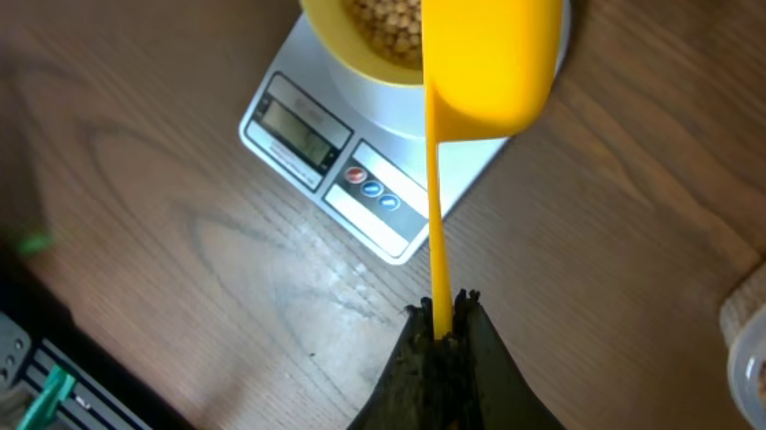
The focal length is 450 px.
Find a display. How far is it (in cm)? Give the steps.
Position in the image: (281, 122)
Endpoints: (268, 111), (324, 157)
Span in the image = √((324 - 268)² + (157 - 111)²) = 72 px
Real span ≈ 5.0 cm
Depth = focal length × real span / span in the image = 450 × 5.0 / 72 = 31.2 cm
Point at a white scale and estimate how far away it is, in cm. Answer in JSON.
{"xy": [333, 126], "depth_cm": 29.2}
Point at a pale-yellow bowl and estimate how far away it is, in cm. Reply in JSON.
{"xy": [339, 39], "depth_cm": 22.9}
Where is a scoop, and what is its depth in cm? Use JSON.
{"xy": [488, 26], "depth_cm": 9.1}
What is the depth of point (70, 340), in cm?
38.7
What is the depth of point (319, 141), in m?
0.298
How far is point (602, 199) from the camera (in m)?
0.287
